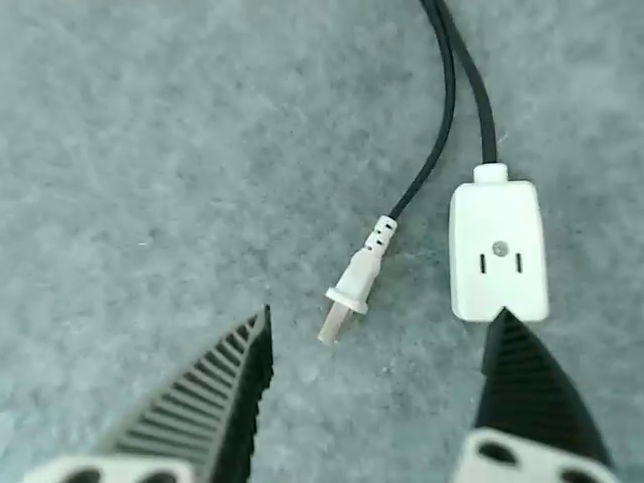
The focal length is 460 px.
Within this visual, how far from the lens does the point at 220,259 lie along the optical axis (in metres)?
0.19

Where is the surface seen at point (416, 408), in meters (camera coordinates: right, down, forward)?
(0.040, 0.066, 0.178)

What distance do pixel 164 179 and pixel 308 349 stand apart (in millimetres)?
93

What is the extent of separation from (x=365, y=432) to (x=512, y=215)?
0.10m

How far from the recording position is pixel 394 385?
0.18 metres

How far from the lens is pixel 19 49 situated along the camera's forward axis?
7.85 inches

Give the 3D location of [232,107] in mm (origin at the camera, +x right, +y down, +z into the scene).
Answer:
(-32, -53, 185)

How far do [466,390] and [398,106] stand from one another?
11.1cm

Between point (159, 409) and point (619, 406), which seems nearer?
point (159, 409)

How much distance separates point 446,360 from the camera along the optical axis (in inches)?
6.95

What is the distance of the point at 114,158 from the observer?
198mm

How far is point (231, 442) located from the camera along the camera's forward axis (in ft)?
0.28

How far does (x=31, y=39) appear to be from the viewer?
0.20m

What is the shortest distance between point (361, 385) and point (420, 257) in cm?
5.6

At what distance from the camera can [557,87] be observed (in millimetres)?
166

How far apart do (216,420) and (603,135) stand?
161mm

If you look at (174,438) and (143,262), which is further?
(143,262)

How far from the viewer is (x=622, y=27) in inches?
6.28

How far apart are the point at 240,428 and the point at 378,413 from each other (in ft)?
0.33

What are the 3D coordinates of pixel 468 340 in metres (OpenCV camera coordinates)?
(0.060, 0.039, 0.176)

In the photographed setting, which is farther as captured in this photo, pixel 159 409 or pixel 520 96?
pixel 520 96
